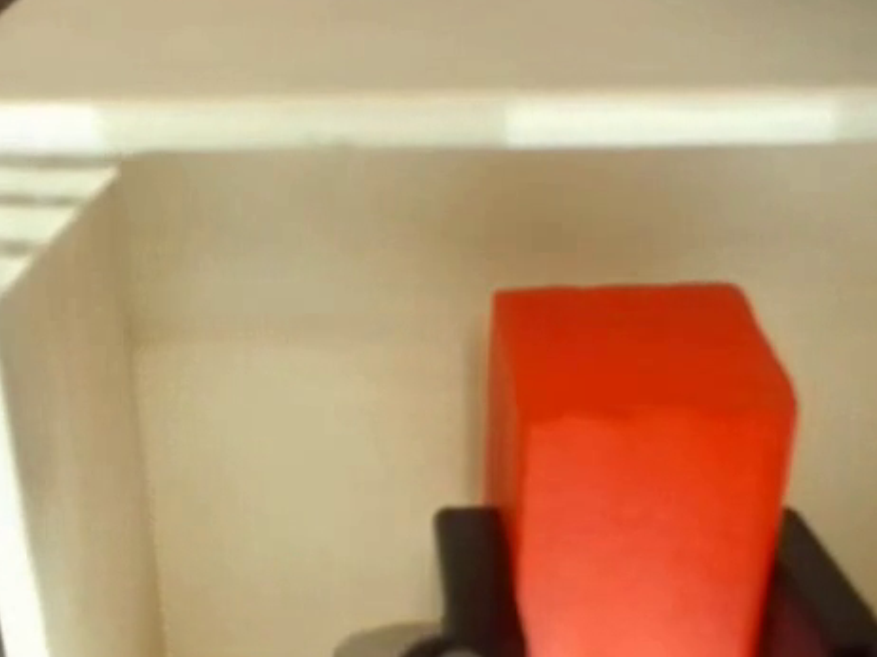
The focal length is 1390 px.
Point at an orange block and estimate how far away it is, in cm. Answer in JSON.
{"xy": [650, 447], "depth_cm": 14.4}
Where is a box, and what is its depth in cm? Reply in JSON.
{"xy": [669, 37], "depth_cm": 13.5}
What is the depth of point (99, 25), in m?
0.143
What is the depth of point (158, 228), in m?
0.186
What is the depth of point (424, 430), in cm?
20.1
